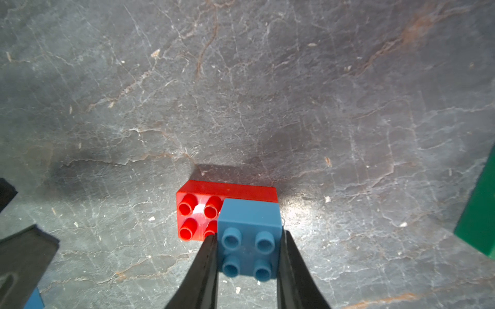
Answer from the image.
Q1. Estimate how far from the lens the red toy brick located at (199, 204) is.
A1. The z-distance from the camera to the red toy brick located at (199, 204) is 11.2 cm.

